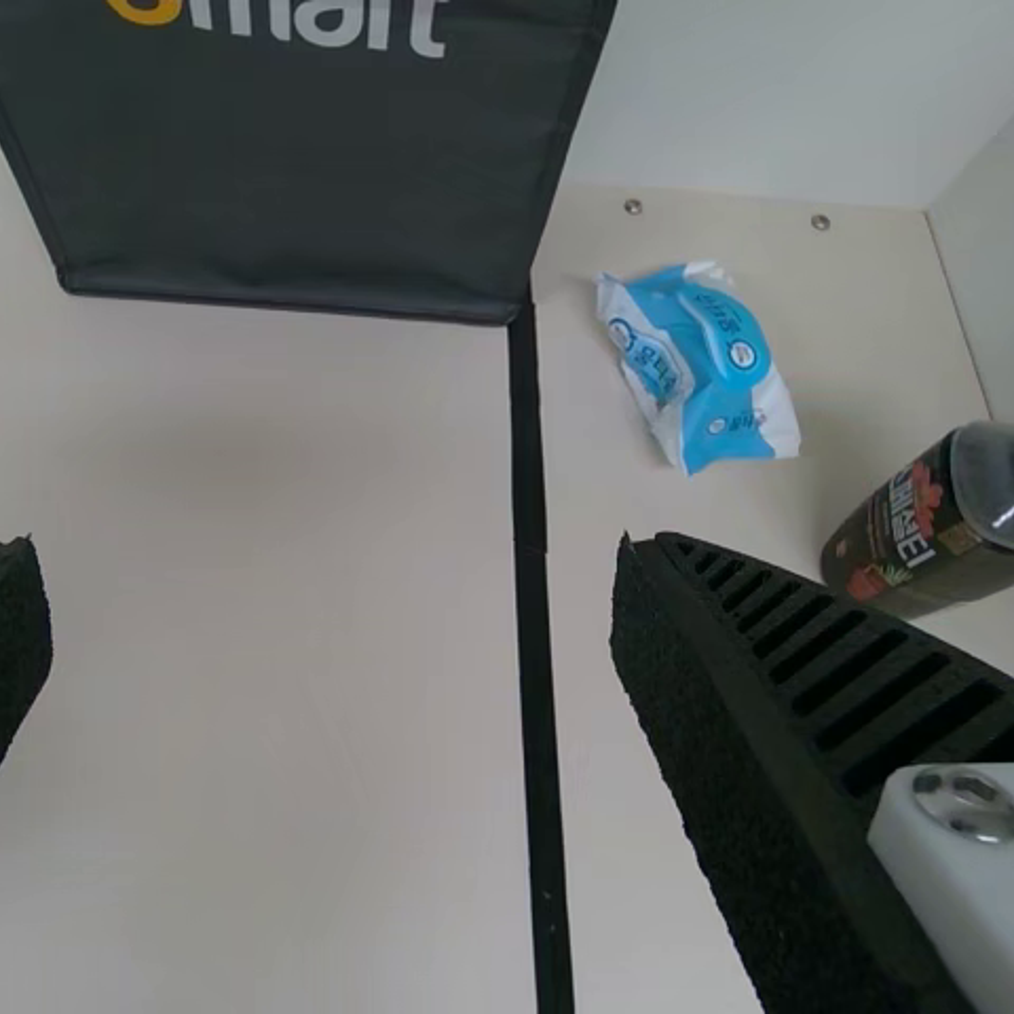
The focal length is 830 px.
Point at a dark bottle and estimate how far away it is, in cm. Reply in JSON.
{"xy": [964, 527], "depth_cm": 36.9}
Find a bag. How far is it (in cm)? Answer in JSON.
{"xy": [353, 157], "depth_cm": 42.8}
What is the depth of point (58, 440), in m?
0.480
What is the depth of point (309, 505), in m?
0.474
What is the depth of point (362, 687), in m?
0.432
